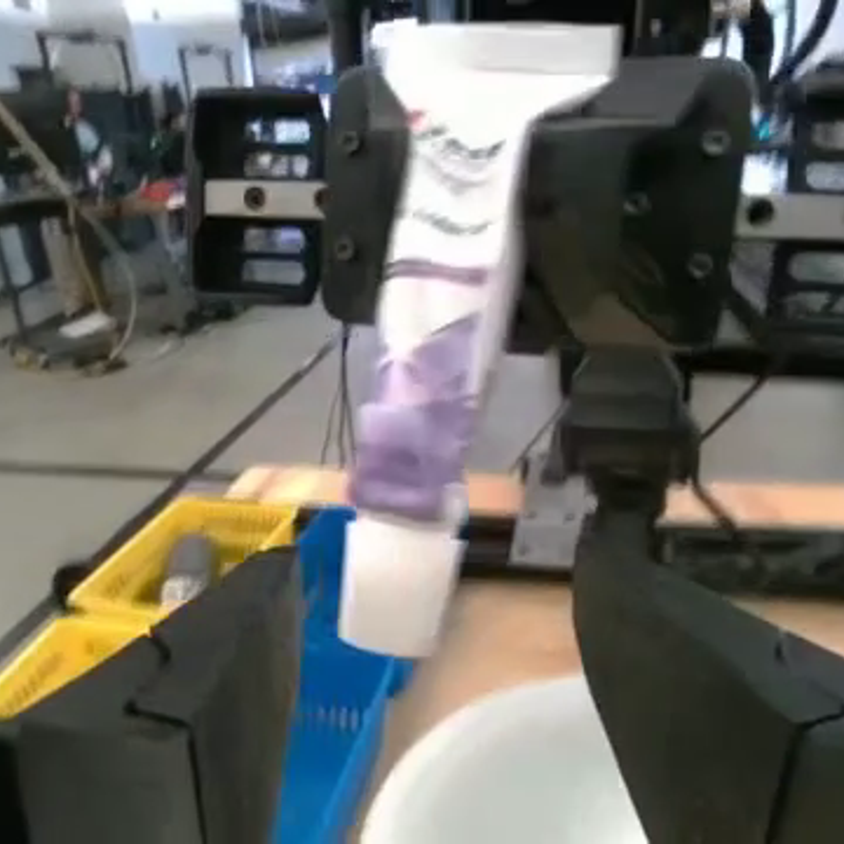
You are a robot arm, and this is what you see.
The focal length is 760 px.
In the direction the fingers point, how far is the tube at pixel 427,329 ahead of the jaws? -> ~33 mm
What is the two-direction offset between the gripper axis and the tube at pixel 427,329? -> right 1 mm and up 27 mm
